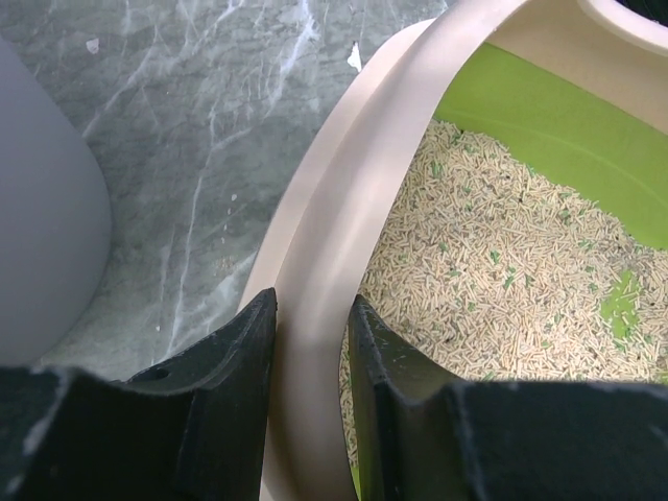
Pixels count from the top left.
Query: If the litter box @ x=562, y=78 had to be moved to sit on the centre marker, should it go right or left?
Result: Left.
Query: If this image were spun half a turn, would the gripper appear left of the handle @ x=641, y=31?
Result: No.
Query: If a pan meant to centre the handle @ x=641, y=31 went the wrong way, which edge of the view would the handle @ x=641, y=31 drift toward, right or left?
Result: Right.
